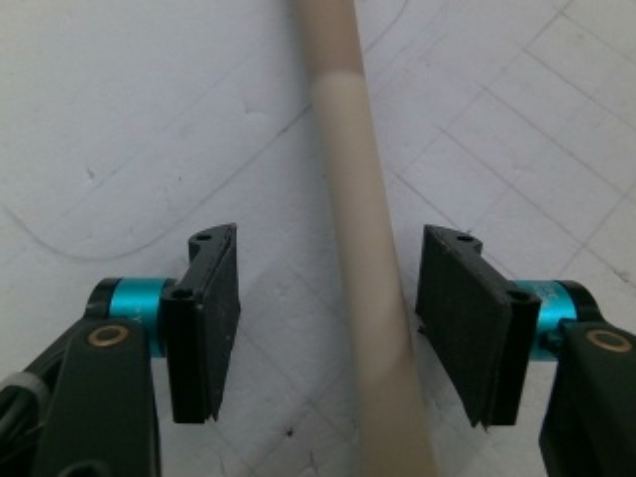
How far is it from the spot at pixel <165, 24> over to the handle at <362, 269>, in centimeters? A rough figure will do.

Close to 10cm.

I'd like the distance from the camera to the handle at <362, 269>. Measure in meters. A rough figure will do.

It's 0.10m away.

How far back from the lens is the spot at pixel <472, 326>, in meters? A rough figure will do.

Depth: 0.08m.

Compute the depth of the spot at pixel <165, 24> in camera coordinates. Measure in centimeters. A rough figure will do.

13cm.

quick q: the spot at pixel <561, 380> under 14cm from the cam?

yes

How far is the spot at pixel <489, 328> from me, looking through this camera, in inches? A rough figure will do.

Somewhere near 3in.

